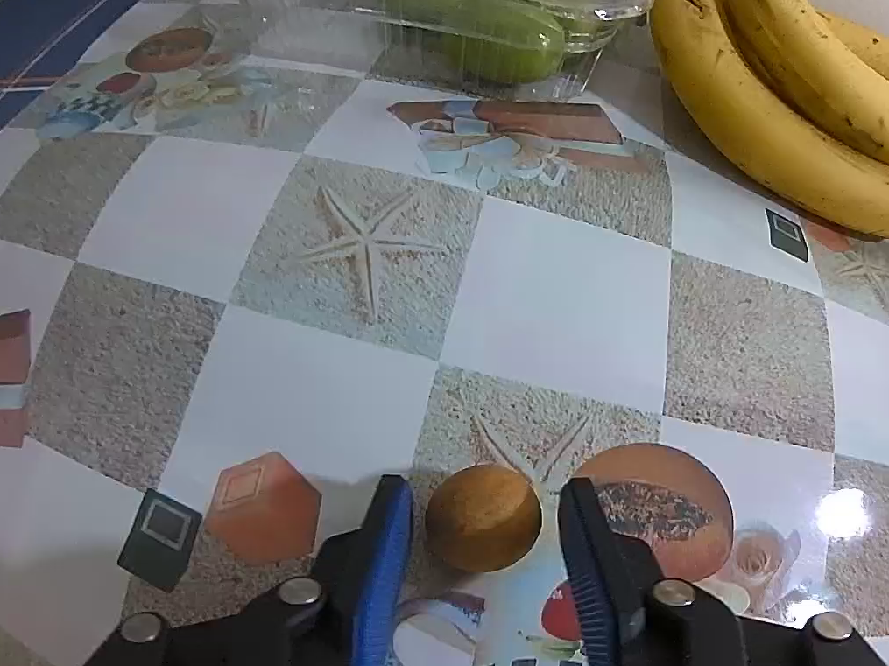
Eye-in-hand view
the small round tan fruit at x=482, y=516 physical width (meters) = 0.026
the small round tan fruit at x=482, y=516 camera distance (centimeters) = 11.3
